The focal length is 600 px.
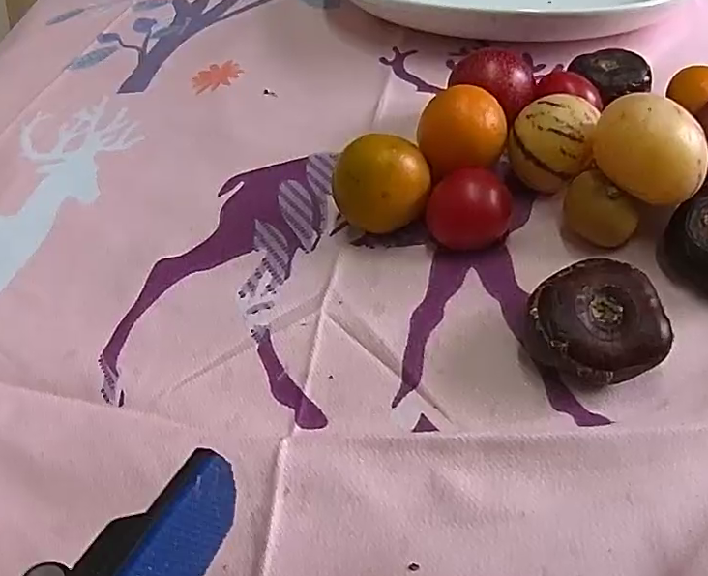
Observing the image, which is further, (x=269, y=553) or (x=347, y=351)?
(x=347, y=351)

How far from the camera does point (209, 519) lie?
0.344 feet

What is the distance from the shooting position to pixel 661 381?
0.543 feet

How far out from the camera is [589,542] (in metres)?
0.139

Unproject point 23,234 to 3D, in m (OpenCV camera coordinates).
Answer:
(-0.170, -0.026, 0.270)

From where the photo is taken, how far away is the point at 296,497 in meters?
0.165

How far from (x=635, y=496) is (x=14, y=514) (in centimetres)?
20.3

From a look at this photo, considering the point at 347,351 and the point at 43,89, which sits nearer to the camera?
the point at 347,351

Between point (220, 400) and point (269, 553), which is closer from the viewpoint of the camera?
point (269, 553)

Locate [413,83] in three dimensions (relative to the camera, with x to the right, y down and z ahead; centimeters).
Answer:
(2.8, -10.5, 29.4)

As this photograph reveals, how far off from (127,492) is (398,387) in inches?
3.73

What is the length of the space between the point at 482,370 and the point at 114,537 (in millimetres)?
127

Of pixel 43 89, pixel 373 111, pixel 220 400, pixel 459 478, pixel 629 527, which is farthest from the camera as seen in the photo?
pixel 43 89

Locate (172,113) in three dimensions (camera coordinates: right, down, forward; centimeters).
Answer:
(-10.5, -9.6, 31.7)

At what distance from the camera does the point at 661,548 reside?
0.132 metres

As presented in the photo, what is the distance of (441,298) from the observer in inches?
8.02

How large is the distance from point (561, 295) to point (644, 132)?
0.209 feet

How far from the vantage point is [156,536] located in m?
0.086

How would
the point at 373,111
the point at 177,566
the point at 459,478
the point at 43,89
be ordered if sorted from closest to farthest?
the point at 177,566 → the point at 459,478 → the point at 373,111 → the point at 43,89

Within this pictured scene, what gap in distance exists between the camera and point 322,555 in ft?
0.499

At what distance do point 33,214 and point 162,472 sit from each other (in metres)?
0.176

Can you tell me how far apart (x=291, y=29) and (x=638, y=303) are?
29.2 cm

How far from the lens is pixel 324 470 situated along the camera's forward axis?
16.8cm
